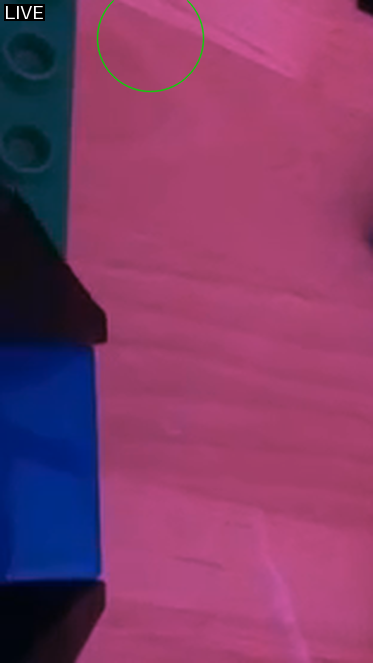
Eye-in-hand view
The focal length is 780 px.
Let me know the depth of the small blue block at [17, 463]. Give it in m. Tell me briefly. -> 0.10m.
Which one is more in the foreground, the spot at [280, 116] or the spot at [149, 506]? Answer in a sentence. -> That's the spot at [149, 506].
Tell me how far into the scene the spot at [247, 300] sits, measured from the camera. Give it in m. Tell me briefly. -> About 0.15m from the camera.
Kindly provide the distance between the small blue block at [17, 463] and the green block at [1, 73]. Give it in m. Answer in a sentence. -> It comes to 0.06m.
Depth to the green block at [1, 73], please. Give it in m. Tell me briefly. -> Around 0.13m.
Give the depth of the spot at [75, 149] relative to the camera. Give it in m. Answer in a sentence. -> That's 0.15m.
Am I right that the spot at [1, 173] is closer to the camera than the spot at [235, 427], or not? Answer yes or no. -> yes
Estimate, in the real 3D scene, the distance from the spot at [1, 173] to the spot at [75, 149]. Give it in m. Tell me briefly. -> Roughly 0.03m.
